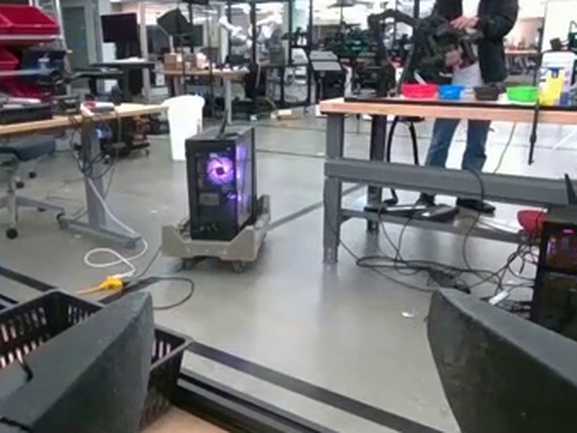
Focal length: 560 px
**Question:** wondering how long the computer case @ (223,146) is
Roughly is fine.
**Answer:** 0.5 metres.

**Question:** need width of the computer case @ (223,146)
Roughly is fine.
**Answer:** I'd estimate 0.3 metres.

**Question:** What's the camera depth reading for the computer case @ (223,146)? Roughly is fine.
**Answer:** Depth: 2.4 metres.

